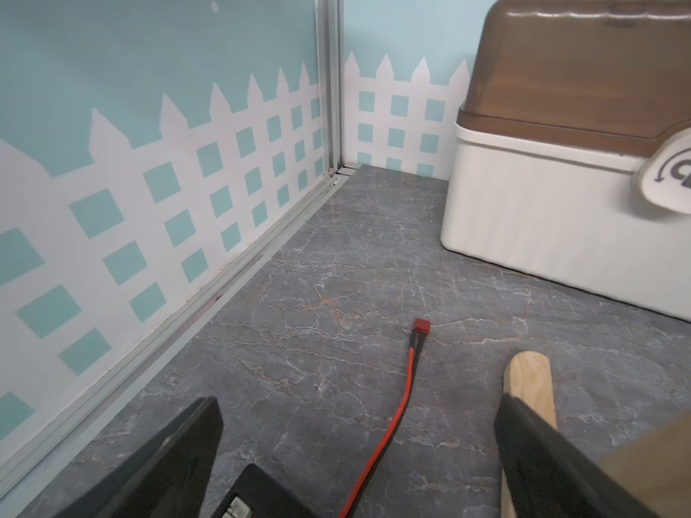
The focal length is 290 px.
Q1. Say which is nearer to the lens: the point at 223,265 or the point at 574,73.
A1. The point at 574,73

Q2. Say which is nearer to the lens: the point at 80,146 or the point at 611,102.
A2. The point at 611,102

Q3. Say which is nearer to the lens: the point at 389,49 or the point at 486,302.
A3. The point at 486,302

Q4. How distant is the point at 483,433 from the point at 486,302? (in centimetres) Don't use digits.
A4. Twelve centimetres

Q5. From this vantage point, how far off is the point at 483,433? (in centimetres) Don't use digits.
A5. Nineteen centimetres

